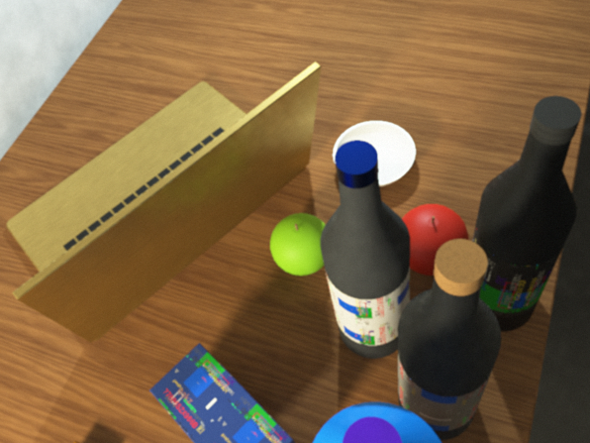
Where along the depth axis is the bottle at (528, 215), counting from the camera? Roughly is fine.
About 464 mm.
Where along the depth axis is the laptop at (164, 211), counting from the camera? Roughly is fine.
About 571 mm.
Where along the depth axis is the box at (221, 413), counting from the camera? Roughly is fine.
About 558 mm.
